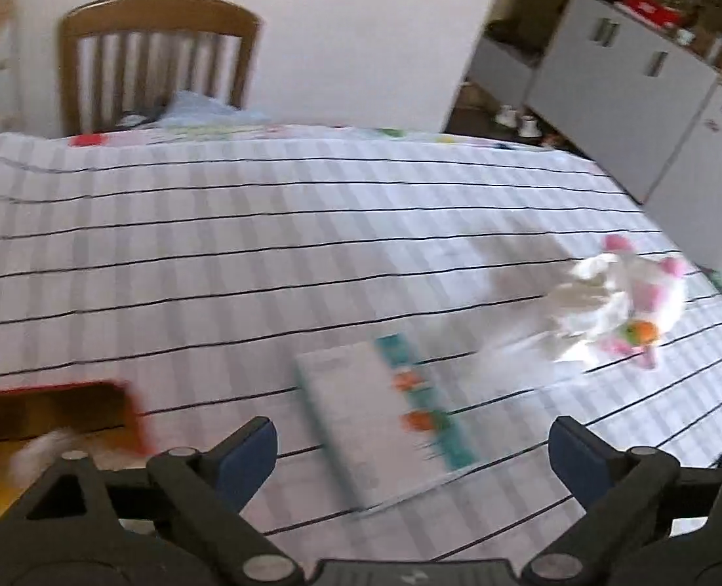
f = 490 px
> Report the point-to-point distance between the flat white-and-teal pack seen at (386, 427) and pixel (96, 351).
About 210 millimeters.
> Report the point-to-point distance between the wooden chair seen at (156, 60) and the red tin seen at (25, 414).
About 990 millimeters.
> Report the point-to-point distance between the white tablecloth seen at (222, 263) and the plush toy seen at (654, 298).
About 388 millimeters.
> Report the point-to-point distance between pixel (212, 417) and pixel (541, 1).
About 3206 millimeters.
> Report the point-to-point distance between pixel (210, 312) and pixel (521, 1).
About 3254 millimeters.
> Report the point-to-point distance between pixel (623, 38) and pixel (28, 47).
About 2474 millimeters.
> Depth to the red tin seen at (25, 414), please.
About 227 millimeters.
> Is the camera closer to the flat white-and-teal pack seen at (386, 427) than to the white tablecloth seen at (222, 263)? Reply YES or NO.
YES.
